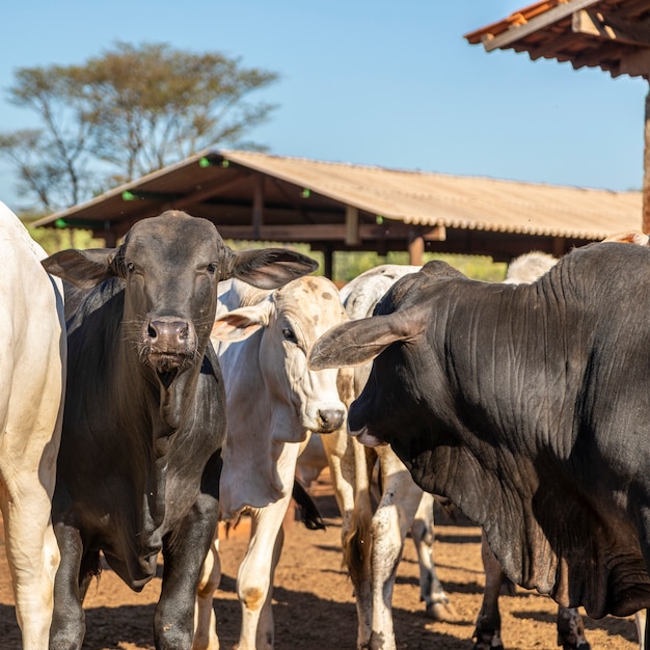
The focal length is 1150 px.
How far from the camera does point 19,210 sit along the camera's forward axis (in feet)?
116

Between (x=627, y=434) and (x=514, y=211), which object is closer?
(x=627, y=434)

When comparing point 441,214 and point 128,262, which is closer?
point 128,262

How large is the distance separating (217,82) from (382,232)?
2322cm

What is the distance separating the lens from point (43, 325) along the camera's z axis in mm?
4207

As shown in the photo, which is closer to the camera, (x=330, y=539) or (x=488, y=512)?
(x=488, y=512)

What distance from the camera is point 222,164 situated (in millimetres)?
14891

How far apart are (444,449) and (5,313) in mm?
1529

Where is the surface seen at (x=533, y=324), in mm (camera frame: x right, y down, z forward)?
(666, -2, 3691)

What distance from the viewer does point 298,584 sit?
8.35 meters

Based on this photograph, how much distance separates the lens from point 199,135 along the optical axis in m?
36.1

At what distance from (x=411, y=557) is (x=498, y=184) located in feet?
37.9

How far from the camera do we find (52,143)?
119 feet

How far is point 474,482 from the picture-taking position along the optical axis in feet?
12.5

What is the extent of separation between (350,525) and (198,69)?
31.2 m

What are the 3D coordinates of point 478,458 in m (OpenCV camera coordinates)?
(0.50, 0.44, 3.79)

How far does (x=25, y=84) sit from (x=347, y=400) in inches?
1258

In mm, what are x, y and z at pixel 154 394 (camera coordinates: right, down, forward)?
(-621, 251, 4191)

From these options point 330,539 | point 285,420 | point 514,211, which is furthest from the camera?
point 514,211

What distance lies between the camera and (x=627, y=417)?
3357 millimetres

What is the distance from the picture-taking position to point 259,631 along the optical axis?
19.6ft

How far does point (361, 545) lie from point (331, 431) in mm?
1306

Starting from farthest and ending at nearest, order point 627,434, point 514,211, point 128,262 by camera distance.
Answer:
point 514,211
point 128,262
point 627,434
